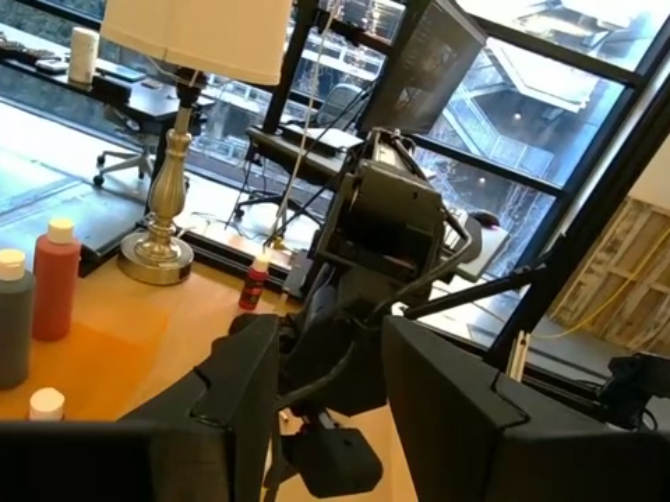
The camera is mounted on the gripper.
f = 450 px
Operator: To tow the grey bottle @ column 6, row 280 closer to the centre of the photo, which side of it should the rope be tied to, left or right?
Robot: right
Operator: If the grey bottle @ column 6, row 280 is the target, which direction of camera turn would correct the aim, left or right?
Robot: left
